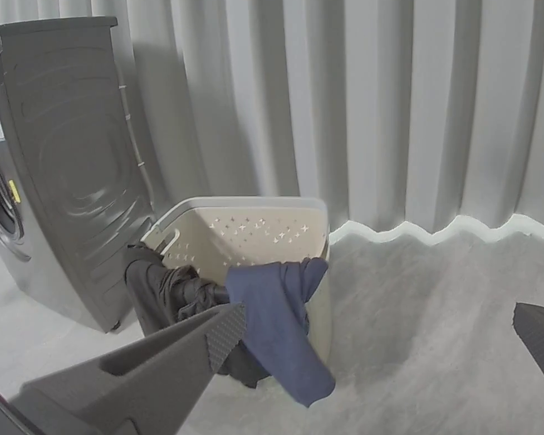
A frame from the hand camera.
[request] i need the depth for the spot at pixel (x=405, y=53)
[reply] Roughly 68.5 cm from the viewpoint.
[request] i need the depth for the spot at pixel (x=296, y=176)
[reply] Roughly 105.5 cm from the viewpoint.
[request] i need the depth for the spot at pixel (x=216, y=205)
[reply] Roughly 74.4 cm from the viewpoint.
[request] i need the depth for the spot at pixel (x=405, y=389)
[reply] Roughly 56.8 cm from the viewpoint.
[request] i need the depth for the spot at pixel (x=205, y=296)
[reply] Roughly 50.9 cm from the viewpoint.
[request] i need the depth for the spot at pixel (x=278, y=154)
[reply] Roughly 97.5 cm from the viewpoint.
